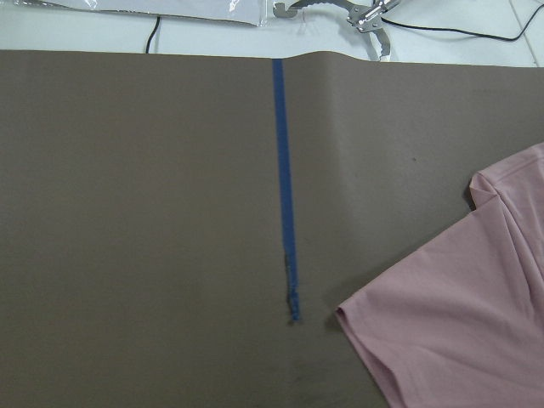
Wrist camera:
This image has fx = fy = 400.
**Question:** depth from camera for the surface at x=42, y=35
(Unit: cm)
**Answer:** About 49.3 centimeters.

**Question:** Let me know the depth of the surface at x=483, y=224. (Unit: cm)
**Answer:** About 33.9 centimeters.

**Question:** How far does the surface at x=521, y=263 lie from the point of view of this shot? (Unit: cm)
**Answer:** About 32.9 centimeters.

**Question:** Please estimate how far the surface at x=441, y=54 lies from the surface at x=521, y=263. (Unit: cm)
**Answer:** About 35.6 centimeters.

